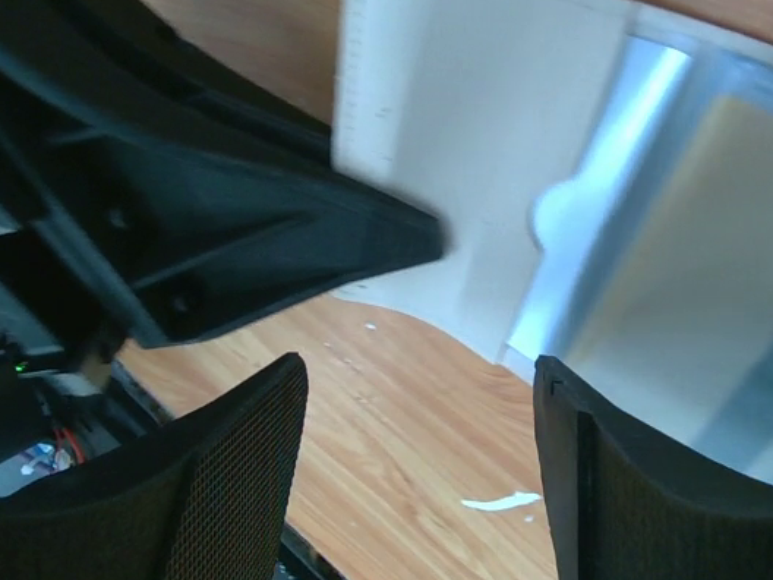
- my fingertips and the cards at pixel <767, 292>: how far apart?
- 8.0 centimeters.
